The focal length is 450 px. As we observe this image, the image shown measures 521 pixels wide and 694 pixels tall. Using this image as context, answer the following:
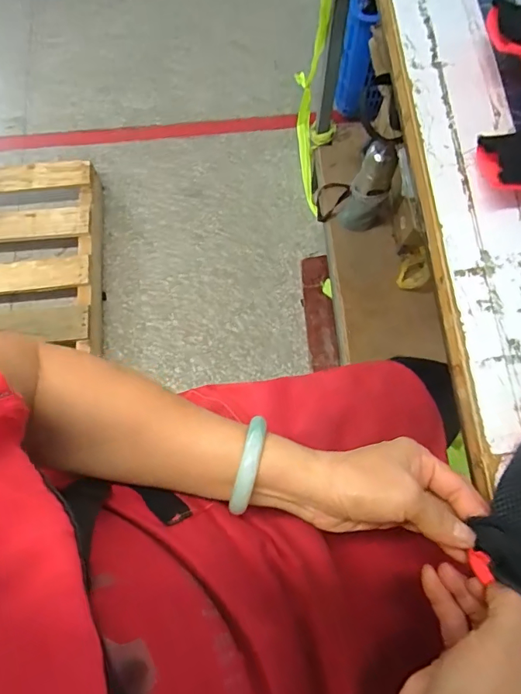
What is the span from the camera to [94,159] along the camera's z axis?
4.279 ft

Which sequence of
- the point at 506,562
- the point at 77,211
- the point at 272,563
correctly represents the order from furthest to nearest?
the point at 77,211, the point at 272,563, the point at 506,562

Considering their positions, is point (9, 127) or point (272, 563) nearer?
point (272, 563)

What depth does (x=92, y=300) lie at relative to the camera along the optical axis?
1.194 m

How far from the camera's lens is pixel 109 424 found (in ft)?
0.984

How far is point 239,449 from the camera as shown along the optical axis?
0.306m

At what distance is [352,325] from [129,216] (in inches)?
27.23

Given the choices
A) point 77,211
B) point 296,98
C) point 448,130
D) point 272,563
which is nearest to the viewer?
point 272,563

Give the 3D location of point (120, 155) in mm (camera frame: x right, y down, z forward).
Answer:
(-411, -564, 1317)

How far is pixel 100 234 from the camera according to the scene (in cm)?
124.0

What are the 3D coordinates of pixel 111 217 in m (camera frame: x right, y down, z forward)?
(-0.423, -0.368, 1.272)

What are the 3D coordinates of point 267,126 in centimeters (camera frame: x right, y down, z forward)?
(2.0, -66.7, 135.5)

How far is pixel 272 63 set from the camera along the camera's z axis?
137.8 centimetres

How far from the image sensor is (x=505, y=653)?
24.5 cm

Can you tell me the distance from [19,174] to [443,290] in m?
1.179

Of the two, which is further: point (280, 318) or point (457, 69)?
point (280, 318)

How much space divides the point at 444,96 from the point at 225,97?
1.103 m

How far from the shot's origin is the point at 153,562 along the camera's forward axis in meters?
0.271

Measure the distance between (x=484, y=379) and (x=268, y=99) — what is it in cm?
126.9

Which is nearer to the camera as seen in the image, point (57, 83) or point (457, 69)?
point (457, 69)

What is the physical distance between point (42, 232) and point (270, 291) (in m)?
0.600

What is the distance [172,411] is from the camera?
31.0cm
